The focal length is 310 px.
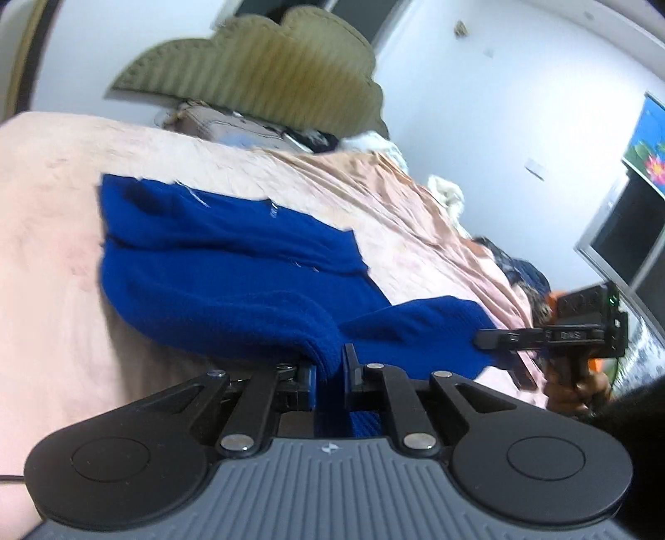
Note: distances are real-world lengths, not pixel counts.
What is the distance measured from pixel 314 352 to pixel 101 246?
1.001 ft

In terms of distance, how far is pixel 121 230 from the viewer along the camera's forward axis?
300mm

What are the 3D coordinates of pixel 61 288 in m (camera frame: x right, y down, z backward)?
(-0.251, 0.011, -0.211)

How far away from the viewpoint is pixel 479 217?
2.12 metres

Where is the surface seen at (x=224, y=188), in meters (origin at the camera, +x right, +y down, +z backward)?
(-0.198, -0.168, -0.551)

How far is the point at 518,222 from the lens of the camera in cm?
193.3

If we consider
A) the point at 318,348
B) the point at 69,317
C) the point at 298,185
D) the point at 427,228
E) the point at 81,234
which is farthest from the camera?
the point at 427,228

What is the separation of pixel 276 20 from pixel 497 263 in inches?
63.26

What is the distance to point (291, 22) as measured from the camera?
1235mm

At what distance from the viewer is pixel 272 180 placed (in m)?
0.72

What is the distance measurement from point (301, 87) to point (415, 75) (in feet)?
3.57

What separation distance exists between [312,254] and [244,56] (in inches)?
54.34

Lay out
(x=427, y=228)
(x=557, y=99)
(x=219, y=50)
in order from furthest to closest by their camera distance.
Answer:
(x=557, y=99) > (x=219, y=50) > (x=427, y=228)

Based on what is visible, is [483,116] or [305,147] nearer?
[305,147]

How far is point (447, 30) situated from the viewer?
1.86 m

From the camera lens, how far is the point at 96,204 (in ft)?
1.06

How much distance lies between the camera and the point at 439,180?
3.717 ft

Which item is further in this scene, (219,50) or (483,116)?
(483,116)

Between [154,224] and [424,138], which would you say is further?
[424,138]

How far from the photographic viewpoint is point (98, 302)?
229 millimetres

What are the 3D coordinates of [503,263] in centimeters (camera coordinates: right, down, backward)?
(60.6, -4.7, -96.9)

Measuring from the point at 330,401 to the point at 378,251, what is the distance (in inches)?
22.15

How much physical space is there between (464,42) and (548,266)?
199.6 cm
